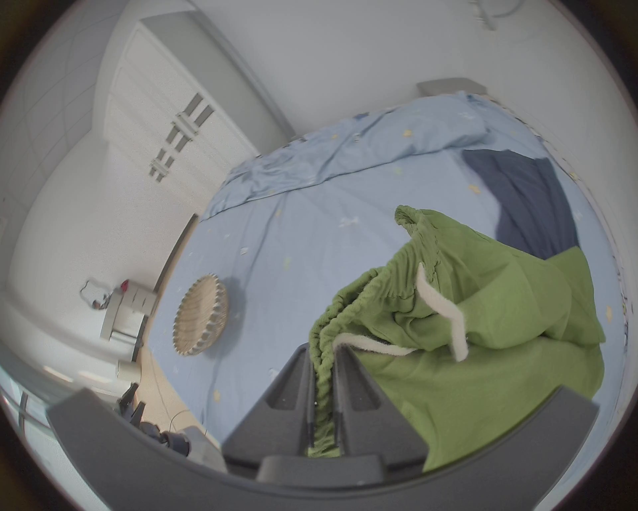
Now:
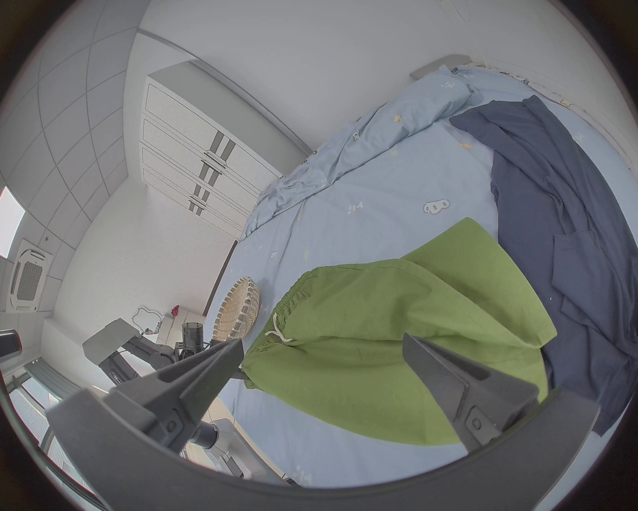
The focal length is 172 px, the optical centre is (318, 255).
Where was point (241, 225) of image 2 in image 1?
[203, 200]
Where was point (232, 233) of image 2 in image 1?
[191, 206]
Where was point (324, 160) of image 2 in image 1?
[314, 153]
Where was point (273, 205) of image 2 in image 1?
[247, 189]
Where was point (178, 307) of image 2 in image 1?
[128, 282]
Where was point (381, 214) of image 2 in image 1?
[379, 238]
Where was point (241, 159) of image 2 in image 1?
[216, 128]
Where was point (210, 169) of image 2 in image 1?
[180, 133]
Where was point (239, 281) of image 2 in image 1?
[203, 278]
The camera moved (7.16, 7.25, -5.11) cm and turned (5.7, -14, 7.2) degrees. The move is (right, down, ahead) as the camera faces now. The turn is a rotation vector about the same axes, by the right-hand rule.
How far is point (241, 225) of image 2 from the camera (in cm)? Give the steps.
Same point in image 1: (203, 200)
Lens distortion: too large to triangulate
Estimated depth ≈ 213.3 cm
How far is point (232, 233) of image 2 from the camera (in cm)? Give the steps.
Same point in image 1: (191, 206)
Lens distortion: too large to triangulate
Estimated depth ≈ 233.0 cm
